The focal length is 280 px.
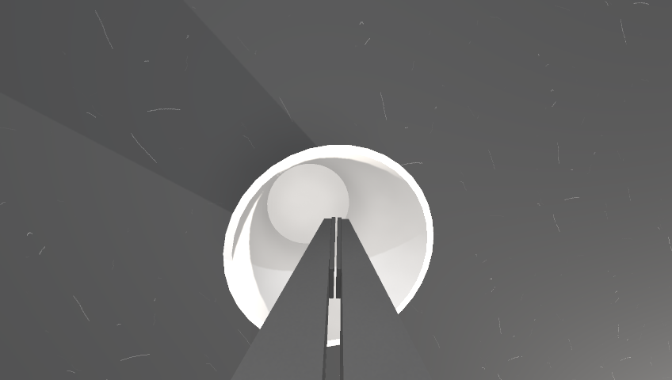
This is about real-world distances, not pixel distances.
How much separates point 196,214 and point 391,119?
14.2 cm

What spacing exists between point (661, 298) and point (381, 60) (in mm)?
406

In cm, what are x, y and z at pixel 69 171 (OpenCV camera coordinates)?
(-14.7, -1.0, 15.5)

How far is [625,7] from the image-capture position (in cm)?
22.0

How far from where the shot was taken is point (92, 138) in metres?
0.155

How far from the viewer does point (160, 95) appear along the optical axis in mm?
158

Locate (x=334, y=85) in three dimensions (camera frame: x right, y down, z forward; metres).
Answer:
(-0.001, -0.067, 0.180)

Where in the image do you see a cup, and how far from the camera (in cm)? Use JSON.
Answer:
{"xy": [302, 208], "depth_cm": 18.7}

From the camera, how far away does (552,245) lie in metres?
0.254

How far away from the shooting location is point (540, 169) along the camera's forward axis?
0.765 ft

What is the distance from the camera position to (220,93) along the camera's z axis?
0.542 feet

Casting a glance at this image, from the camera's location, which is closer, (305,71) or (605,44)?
(305,71)

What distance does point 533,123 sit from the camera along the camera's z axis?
0.728 feet

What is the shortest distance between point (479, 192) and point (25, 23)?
0.958 ft

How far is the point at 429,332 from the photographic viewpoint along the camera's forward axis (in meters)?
0.241

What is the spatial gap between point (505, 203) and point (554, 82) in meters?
0.100

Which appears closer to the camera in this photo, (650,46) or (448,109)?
(448,109)

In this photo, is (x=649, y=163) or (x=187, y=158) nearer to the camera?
(x=187, y=158)
